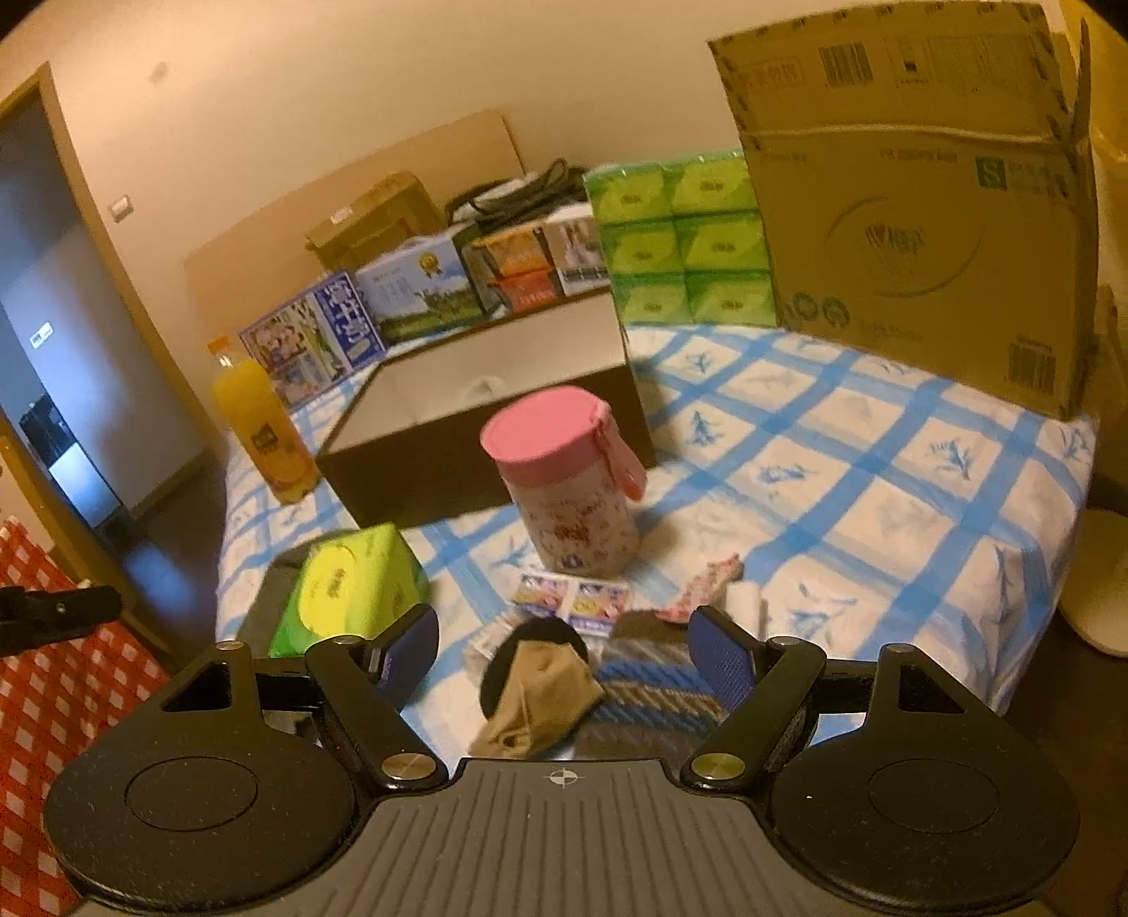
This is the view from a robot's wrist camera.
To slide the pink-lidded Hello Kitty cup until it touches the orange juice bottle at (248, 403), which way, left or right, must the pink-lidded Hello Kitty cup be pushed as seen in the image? left
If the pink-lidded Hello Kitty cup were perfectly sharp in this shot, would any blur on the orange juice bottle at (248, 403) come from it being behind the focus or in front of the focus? behind the focus
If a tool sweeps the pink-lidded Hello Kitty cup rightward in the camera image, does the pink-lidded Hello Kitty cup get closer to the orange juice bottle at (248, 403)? no
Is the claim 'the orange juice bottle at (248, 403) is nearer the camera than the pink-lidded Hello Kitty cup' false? yes
